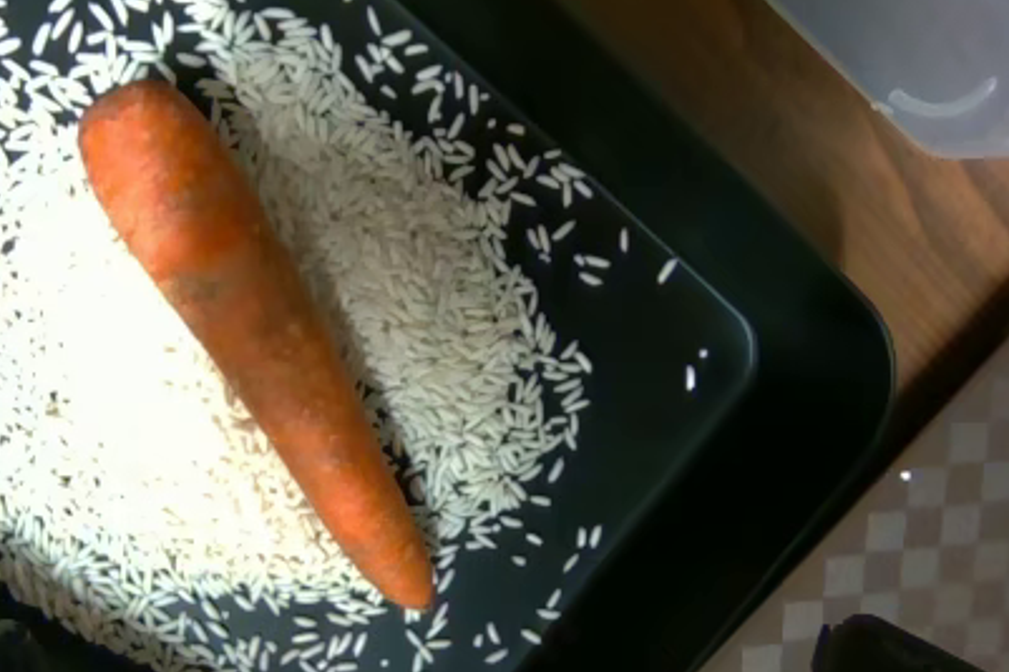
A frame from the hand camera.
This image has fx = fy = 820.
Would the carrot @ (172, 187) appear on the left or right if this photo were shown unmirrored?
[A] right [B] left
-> [B] left
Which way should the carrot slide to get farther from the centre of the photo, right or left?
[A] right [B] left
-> [B] left
